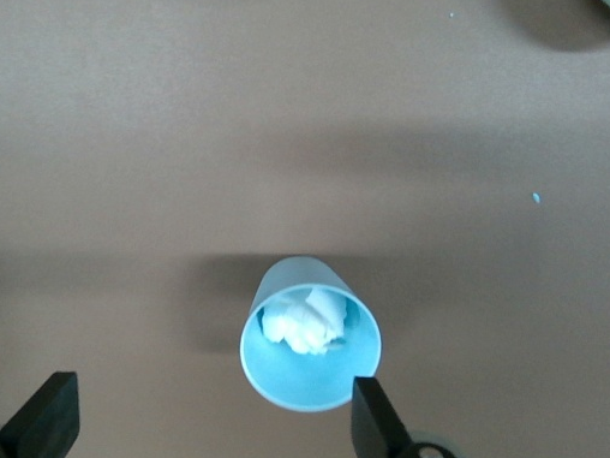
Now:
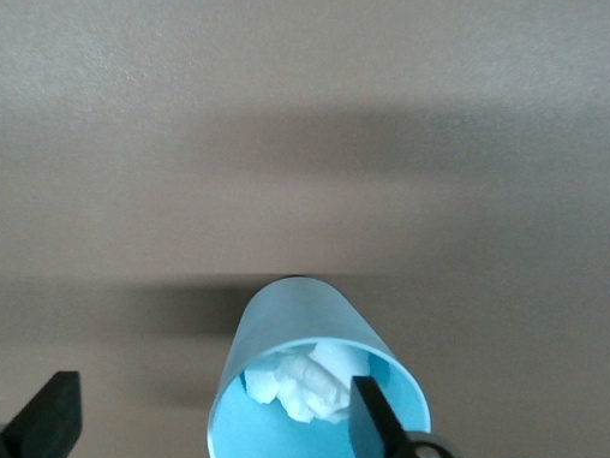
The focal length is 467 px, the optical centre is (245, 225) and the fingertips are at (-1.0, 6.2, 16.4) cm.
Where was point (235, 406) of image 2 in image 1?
[256, 345]
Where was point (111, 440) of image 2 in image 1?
[160, 377]
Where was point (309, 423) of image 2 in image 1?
[306, 355]
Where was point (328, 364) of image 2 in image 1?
[319, 308]
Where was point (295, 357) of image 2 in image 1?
[296, 306]
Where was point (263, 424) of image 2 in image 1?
[275, 355]
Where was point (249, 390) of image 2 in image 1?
[265, 332]
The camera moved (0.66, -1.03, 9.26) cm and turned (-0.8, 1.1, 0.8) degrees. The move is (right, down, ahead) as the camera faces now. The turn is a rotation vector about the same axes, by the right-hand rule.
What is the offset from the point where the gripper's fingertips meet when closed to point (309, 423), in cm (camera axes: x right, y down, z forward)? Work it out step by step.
Match in image 1: (306, 355)
Lens distortion: small
Corrected for the turn = (306, 355) rotated by (0.8, -1.1, -0.8) degrees = (298, 347)
Disparity in y = 347 − 423 = -76 px
Pixels from centre = 347 − 225 = 122 px
Depth = (focal length × move down − pixels from centre × move ahead) ÷ disparity = (467 × (-1.03) − 122 × 9.26) ÷ (-76) = (-481.01 − 1129.72) ÷ (-76) = -1610.73 ÷ (-76) = 21.2 cm
Right of the camera = (x − centre x) × depth ÷ focal length = (309 − 245) × 21.2 ÷ 467 = 2.9 cm
Down from the camera = (y − centre y) × depth ÷ focal length = (423 − 225) × 21.2 ÷ 467 = 9.0 cm
Offset = (right, down, depth) − fingertips = (2.9, 9.0, 21.2) − (-1.0, 6.2, 16.4) = (3.9, 2.8, 4.8) cm
Between the fingers? no
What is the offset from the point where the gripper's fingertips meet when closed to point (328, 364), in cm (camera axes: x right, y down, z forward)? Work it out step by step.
Match in image 1: (319, 308)
Lens distortion: small
Corrected for the turn = (319, 308) rotated by (0.8, -1.1, -0.8) degrees = (311, 300)
Disparity in y = 300 − 364 = -64 px
Pixels from centre = 300 − 225 = 75 px
Depth = (focal length × move down − pixels from centre × move ahead) ÷ disparity = (467 × (-1.03) − 75 × 9.26) ÷ (-64) = (-481.01 − 694.5) ÷ (-64) = -1175.51 ÷ (-64) = 18.4 cm
Right of the camera = (x − centre x) × depth ÷ focal length = (328 − 245) × 18.4 ÷ 467 = 3.3 cm
Down from the camera = (y − centre y) × depth ÷ focal length = (364 − 225) × 18.4 ÷ 467 = 5.5 cm
Offset = (right, down, depth) − fingertips = (3.3, 5.5, 18.4) − (-1.0, 6.2, 16.4) = (4.3, -0.7, 2.0) cm
Between the fingers? no
